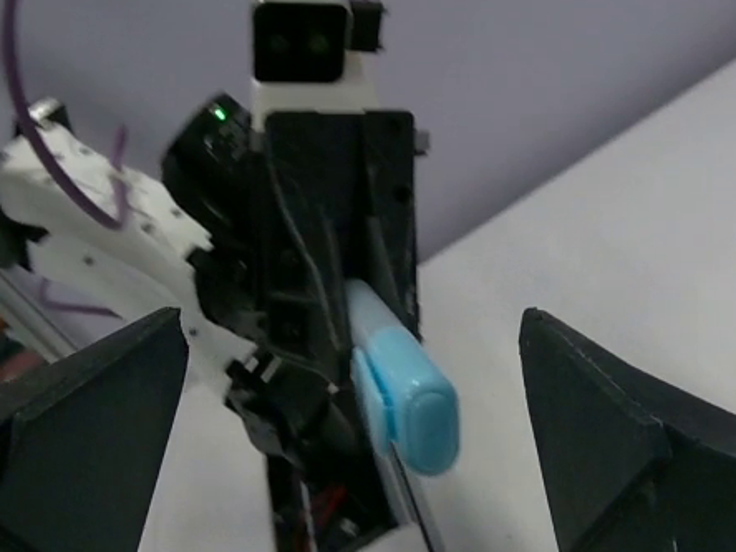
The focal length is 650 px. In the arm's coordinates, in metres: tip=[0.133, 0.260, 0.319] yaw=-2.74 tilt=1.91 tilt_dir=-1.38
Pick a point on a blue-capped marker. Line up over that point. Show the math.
Blue-capped marker: at (406, 395)
Going straight down, the gripper lands at: (384, 371)
Offset right in the image ≈ 0.008 m
Offset up in the image ≈ -0.015 m
Image right, in the arm's axes = (cos(yaw), sin(yaw)) = (cos(-2.74), sin(-2.74)) = (-0.920, -0.391)
Image up, in the arm's axes = (-sin(yaw), cos(yaw)) = (0.391, -0.920)
Move = offset right × image right + offset up × image up = 0.008 × (-0.920, -0.391) + (-0.015) × (0.391, -0.920) = (-0.013, 0.011) m
New position = tip + move = (0.133, 0.260) + (-0.013, 0.011) = (0.120, 0.271) m
Distance to move = √((-0.013)² + 0.011²) = 0.017 m
Lined up before moving (within 0.02 m)? 0.017 < 0.02, so yes
